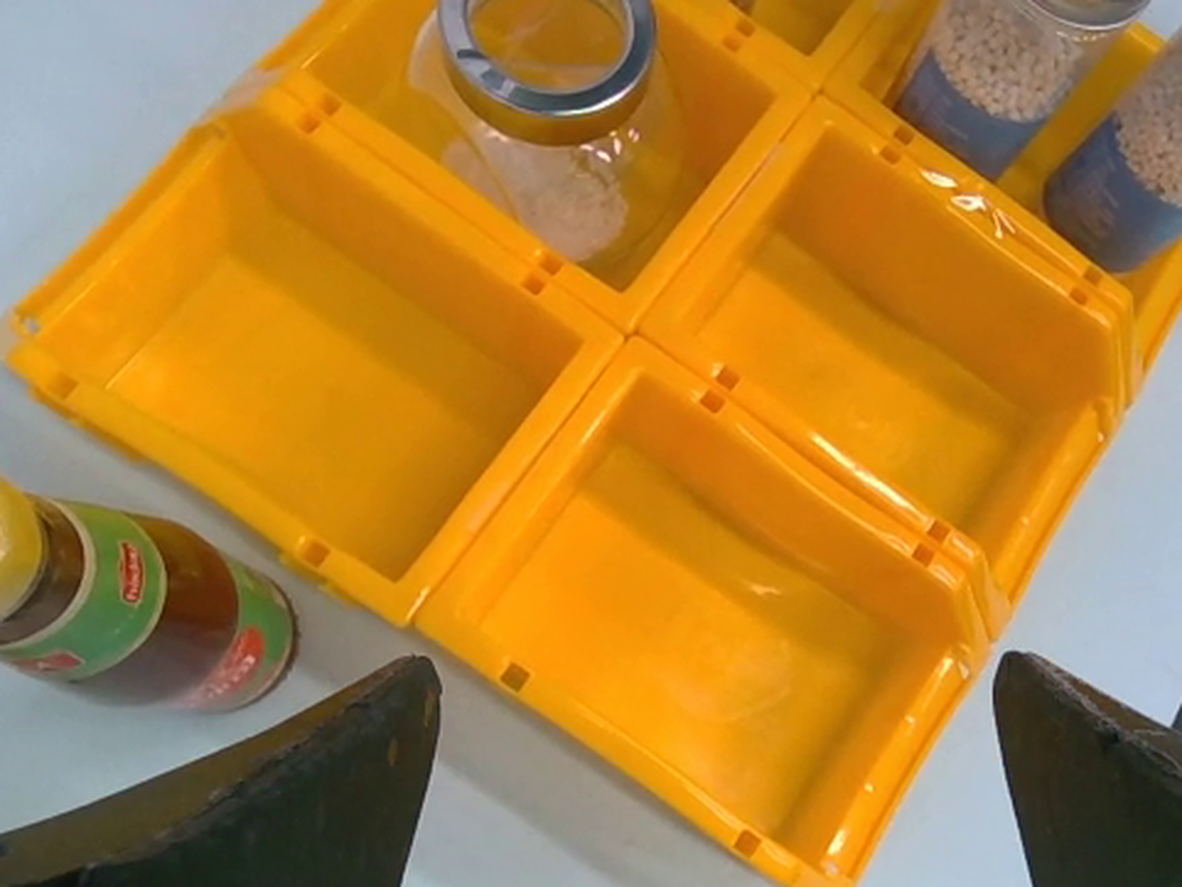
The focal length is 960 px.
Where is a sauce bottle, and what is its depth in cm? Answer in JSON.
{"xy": [109, 603], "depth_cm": 21.0}
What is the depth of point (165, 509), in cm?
35.0
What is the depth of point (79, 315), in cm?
32.0
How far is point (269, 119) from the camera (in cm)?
30.8
